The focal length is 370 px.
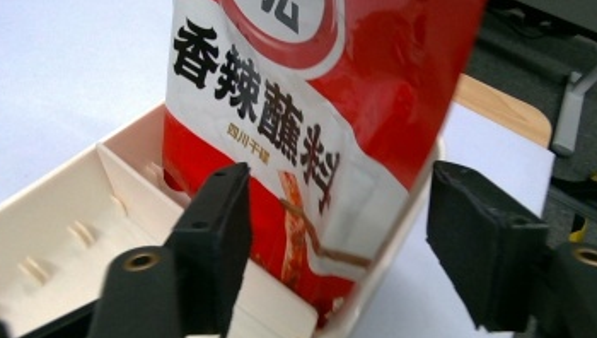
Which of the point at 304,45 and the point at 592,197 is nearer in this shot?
the point at 304,45

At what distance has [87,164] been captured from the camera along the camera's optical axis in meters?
0.181

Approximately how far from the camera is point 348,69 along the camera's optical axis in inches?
3.90

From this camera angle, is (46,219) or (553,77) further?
(553,77)

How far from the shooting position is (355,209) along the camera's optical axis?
11.2 cm

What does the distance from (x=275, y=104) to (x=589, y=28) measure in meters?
1.668

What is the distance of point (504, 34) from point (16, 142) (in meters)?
1.928

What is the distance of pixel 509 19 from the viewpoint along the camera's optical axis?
5.774 feet

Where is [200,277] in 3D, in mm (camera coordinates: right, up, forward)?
(-19, -20, 71)

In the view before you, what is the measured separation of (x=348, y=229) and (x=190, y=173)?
0.336 ft

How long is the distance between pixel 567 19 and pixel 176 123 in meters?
1.643

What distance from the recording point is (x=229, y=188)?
0.087 m

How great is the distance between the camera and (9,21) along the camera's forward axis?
30.5 cm

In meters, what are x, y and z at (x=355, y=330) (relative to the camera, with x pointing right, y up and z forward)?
(0.031, -0.087, 0.200)

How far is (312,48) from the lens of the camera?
10.7 centimetres

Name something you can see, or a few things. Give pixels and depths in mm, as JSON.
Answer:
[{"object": "bag", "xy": [314, 87], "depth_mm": 113}, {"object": "bin", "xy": [41, 248], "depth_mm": 183}]

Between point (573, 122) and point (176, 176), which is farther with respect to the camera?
point (573, 122)

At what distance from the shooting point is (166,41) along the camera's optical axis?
31.5 cm
